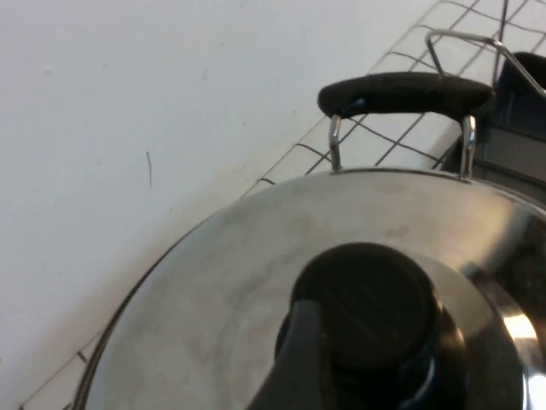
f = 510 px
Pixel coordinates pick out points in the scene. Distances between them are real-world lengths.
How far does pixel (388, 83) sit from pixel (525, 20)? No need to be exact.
The real-world distance between pixel (525, 20) and pixel (388, 83) is approximately 394 mm.
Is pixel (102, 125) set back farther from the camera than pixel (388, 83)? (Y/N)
Y
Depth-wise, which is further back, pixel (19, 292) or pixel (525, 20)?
Depth comparison of pixel (19, 292) and pixel (525, 20): the farther is pixel (525, 20).
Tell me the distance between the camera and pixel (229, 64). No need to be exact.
Pixel (229, 64) has a depth from the camera of 391 mm.
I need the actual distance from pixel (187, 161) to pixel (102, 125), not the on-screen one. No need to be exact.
A string stretched from pixel (187, 161) to pixel (102, 125) would measure 84 mm.
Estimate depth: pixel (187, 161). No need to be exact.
The photo places pixel (187, 161) at a depth of 399 mm.
